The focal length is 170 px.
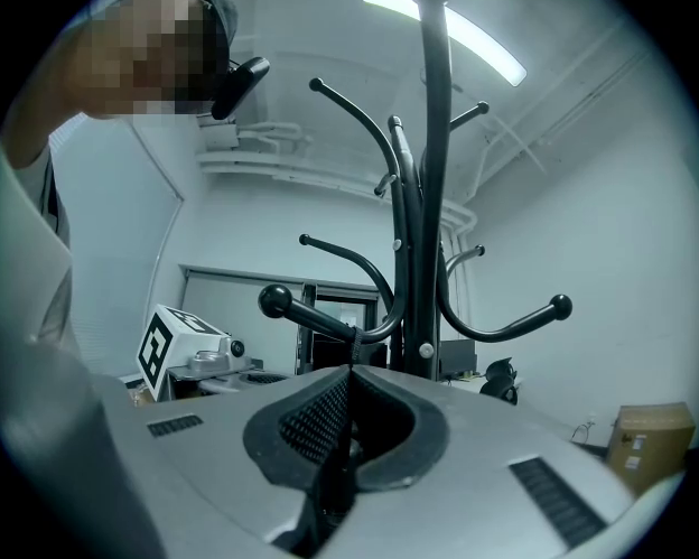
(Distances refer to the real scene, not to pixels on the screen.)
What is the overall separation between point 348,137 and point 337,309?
2.14 metres

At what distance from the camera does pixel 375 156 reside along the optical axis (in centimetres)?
195.7

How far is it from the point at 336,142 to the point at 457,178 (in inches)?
77.17

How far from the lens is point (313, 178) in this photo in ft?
5.31

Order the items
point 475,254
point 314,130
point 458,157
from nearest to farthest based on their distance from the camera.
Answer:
1. point 475,254
2. point 314,130
3. point 458,157

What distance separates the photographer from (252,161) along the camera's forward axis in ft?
4.57

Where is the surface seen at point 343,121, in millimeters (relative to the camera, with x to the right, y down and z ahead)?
(-77, -1865, 1560)

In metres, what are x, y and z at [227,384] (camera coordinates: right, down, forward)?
(-0.098, 0.085, 0.107)

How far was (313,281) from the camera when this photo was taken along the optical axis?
5.568 ft

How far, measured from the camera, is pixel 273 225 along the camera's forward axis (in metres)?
1.68

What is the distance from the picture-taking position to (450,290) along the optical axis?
210.7cm

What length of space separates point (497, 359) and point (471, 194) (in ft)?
7.16

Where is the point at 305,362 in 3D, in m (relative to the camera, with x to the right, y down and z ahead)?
(-0.460, 0.863, 1.630)

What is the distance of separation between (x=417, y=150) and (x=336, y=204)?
1.40m

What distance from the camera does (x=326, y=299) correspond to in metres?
1.90

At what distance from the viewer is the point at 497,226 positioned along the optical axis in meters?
1.78

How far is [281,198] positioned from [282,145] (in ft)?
2.00

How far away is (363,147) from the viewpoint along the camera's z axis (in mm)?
1851

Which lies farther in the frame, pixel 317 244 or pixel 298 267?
pixel 298 267

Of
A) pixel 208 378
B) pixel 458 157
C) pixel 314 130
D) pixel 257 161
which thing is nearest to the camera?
pixel 208 378

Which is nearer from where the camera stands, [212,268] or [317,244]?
[317,244]

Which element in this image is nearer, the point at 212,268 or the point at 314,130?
the point at 212,268

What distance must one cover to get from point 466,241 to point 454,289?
855 mm
